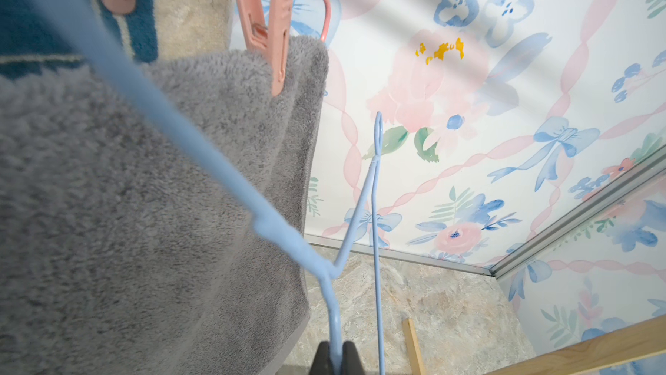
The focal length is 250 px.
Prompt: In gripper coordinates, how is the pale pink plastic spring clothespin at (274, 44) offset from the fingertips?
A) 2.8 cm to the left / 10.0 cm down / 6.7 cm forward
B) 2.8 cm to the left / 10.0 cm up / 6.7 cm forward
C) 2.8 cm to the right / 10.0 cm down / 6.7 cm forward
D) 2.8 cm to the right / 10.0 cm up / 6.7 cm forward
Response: B

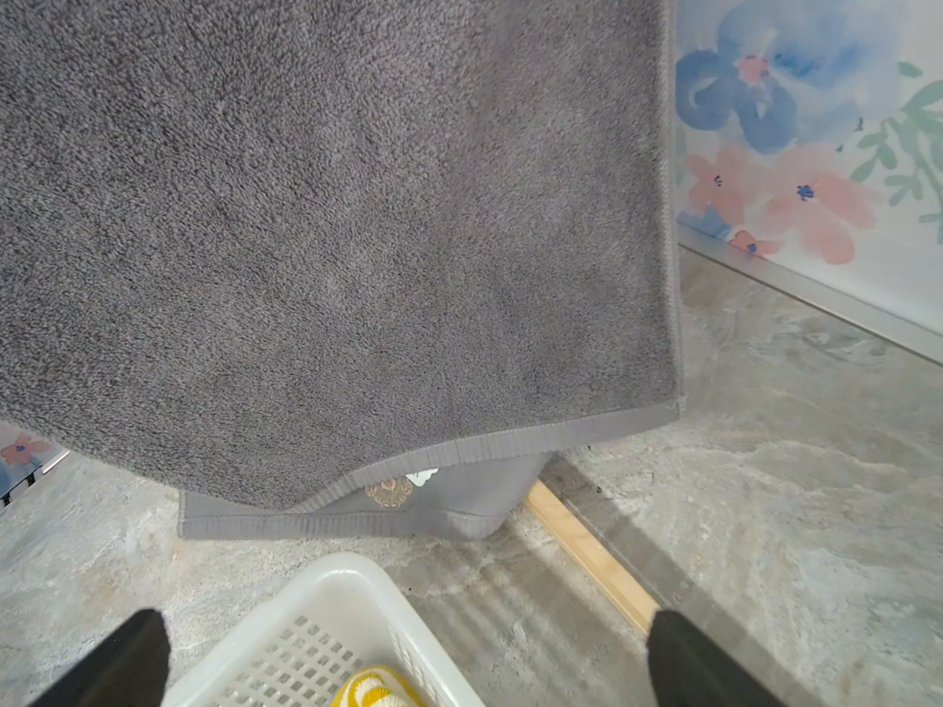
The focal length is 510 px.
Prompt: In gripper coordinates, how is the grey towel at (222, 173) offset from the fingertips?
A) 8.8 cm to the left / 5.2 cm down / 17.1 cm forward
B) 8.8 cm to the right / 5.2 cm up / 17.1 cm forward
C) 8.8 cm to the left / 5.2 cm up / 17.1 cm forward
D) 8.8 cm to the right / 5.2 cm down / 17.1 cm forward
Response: C

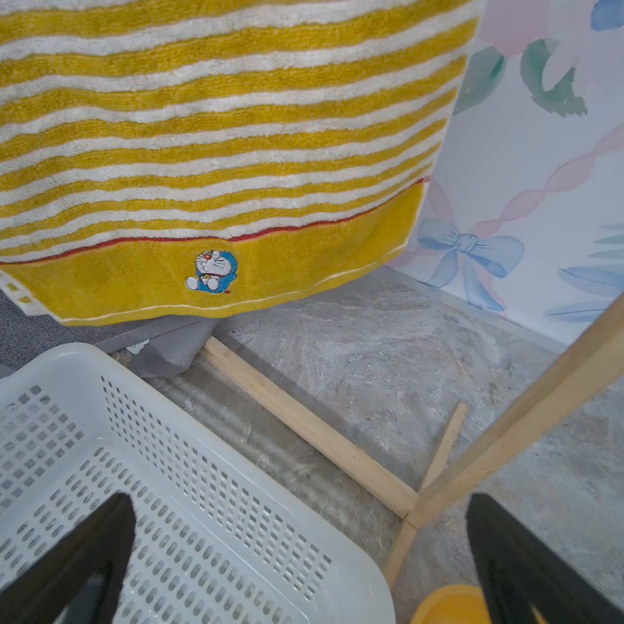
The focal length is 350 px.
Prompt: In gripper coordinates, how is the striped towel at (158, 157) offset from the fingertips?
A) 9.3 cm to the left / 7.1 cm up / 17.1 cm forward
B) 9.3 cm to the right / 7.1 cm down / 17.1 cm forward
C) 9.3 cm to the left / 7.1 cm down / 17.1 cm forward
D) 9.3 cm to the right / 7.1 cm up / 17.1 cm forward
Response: A

